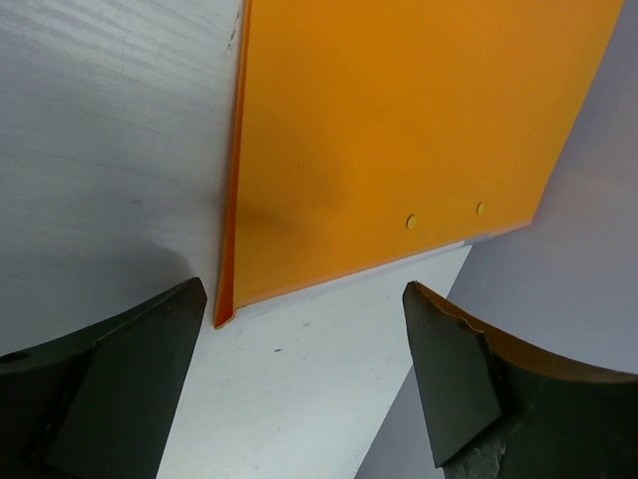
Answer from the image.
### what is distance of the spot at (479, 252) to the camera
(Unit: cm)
Somewhere near 39.8 centimetres.

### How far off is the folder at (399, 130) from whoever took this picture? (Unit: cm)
Its depth is about 18.6 centimetres.

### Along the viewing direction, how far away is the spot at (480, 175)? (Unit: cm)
The depth is 26.0 centimetres.

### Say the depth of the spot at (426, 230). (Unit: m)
That's 0.243 metres.

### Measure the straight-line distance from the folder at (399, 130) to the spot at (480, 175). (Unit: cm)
roughly 10.2 centimetres

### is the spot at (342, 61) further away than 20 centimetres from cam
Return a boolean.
False

